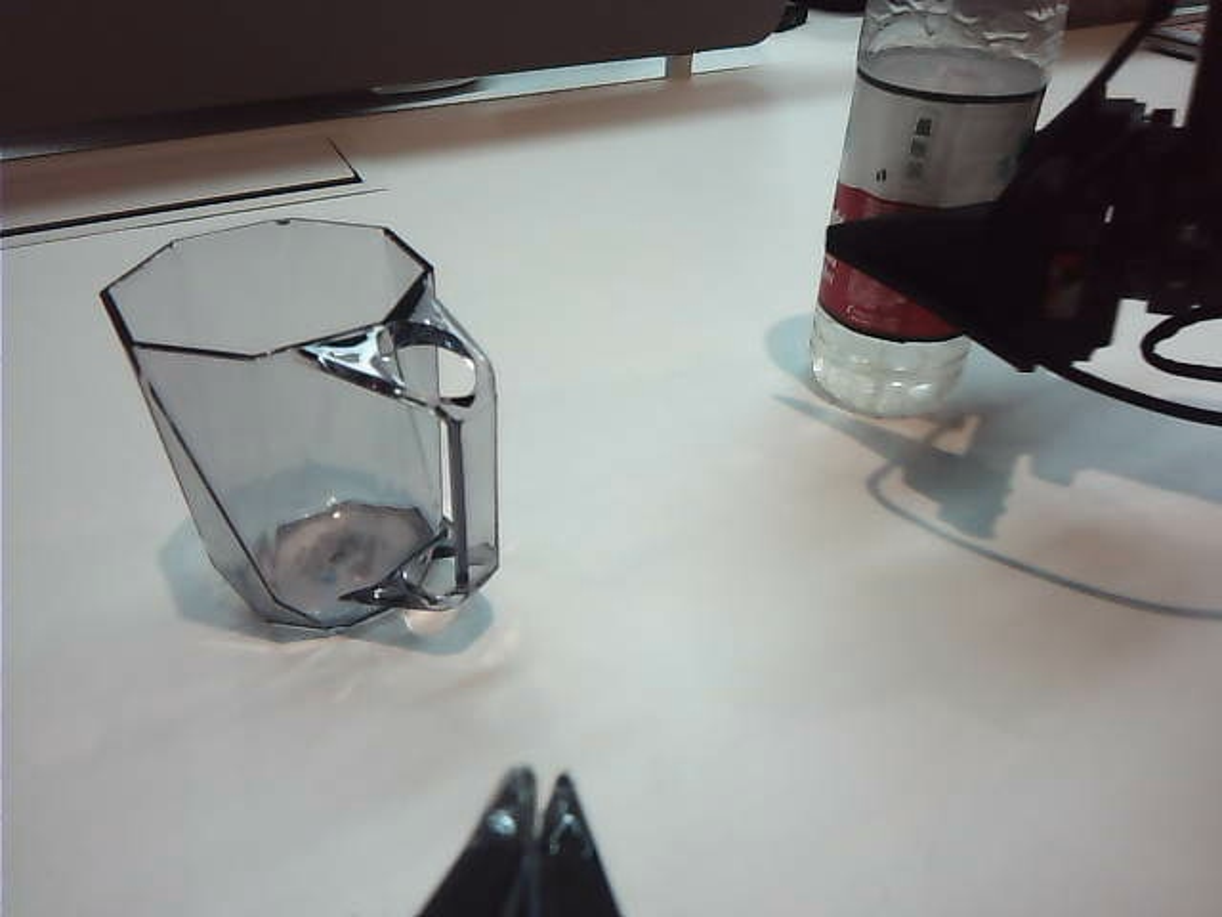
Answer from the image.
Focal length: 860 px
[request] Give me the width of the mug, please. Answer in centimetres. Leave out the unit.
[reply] 9.3
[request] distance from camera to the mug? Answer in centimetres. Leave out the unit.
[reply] 22.2
